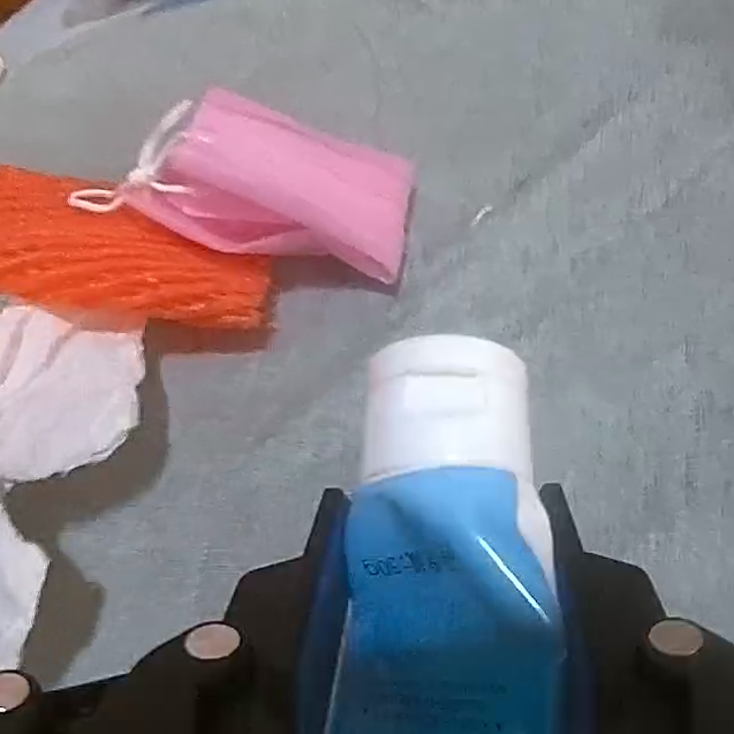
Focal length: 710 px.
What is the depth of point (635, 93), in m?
0.247
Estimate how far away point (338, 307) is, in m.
0.219
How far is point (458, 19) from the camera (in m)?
0.309
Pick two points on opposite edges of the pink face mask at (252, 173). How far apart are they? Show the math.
Real size: about 4.7 cm
Opposite edges: (229, 251), (272, 110)
Size in pixels = sqrt((272 - 229)^2 + (251 - 110)^2) = 147 px
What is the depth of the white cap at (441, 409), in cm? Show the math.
Real size: about 2.5 cm
Opposite edges: (365, 407), (527, 413)
Size in pixels = sqrt((527 - 365)^2 + (413 - 407)^2) = 162 px
Depth = focal length * real size / size in pixels = 710 * 2.5 / 162 = 11.0 cm
